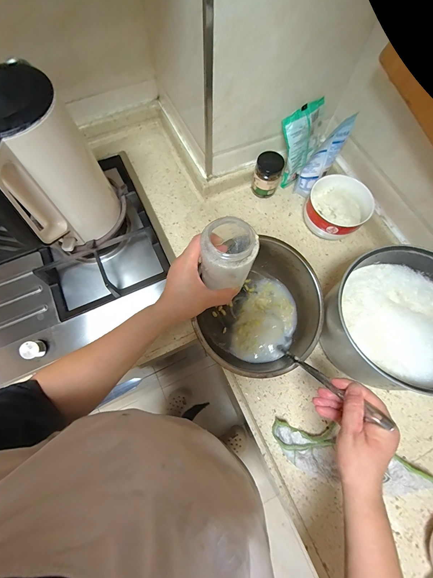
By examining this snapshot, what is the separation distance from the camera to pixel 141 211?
0.585 meters

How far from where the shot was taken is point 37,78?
1.057ft

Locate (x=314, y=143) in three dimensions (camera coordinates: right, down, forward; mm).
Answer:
(224, -333, 596)

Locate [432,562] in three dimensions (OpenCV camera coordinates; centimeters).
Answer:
(32.8, 41.6, 38.7)

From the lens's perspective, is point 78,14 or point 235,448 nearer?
point 78,14

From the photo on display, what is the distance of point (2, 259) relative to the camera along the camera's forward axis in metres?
0.550

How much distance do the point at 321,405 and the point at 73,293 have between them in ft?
1.652

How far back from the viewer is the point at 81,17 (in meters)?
0.501

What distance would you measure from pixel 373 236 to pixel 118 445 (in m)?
0.623

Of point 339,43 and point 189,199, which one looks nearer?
point 339,43

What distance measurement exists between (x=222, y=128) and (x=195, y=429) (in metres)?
0.528

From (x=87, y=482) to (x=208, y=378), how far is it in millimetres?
1118

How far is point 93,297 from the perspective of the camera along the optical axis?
0.527 metres

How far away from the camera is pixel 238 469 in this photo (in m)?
0.332

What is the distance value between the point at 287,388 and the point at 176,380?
0.887m

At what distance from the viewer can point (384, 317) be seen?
0.426 metres

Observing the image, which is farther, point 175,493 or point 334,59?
point 334,59

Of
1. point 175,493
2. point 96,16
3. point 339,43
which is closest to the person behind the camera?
point 175,493

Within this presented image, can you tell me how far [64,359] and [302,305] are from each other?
0.401m

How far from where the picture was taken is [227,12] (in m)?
0.344

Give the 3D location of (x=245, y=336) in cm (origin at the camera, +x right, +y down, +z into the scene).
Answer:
(5.4, 8.9, 48.3)

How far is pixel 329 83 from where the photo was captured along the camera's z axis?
524 millimetres

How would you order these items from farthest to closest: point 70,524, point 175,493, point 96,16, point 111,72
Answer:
point 111,72 → point 96,16 → point 175,493 → point 70,524
